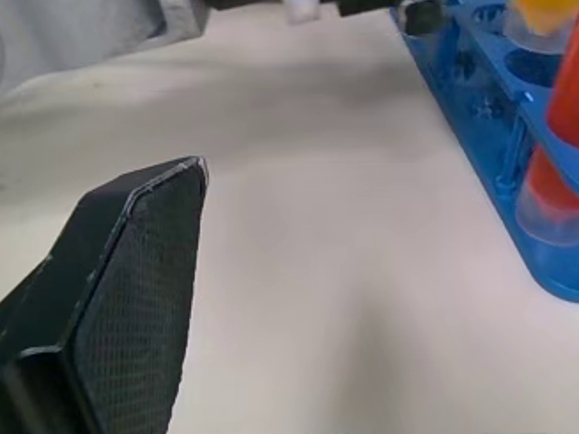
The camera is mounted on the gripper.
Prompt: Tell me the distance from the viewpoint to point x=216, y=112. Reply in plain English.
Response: 284 millimeters, roughly.

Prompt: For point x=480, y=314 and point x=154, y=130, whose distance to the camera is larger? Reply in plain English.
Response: The more distant is point x=154, y=130.

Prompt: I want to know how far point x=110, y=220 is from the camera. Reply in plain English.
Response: 77 millimeters.

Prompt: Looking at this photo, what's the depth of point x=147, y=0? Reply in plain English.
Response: Roughly 202 millimeters.

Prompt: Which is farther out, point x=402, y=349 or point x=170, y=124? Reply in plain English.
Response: I think point x=170, y=124.

